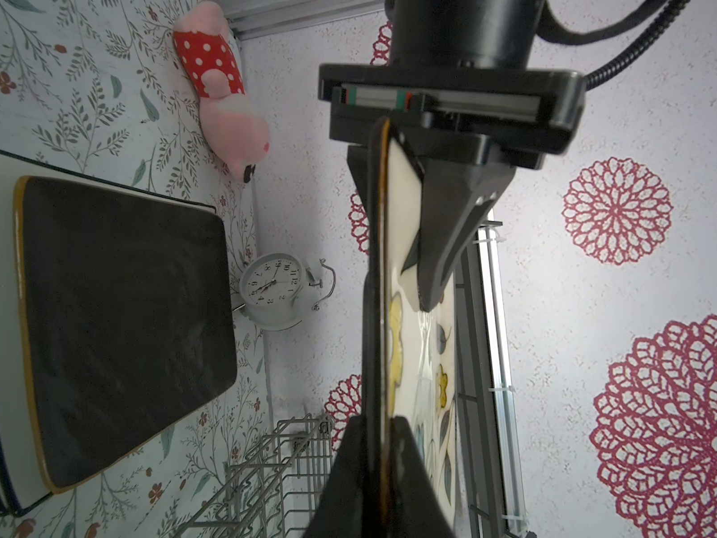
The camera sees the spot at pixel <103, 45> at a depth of 32 cm.
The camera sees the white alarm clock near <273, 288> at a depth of 48 cm.
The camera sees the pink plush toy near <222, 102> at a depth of 41 cm.
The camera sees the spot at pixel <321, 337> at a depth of 60 cm.
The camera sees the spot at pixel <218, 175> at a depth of 47 cm.
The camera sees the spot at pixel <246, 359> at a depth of 50 cm.
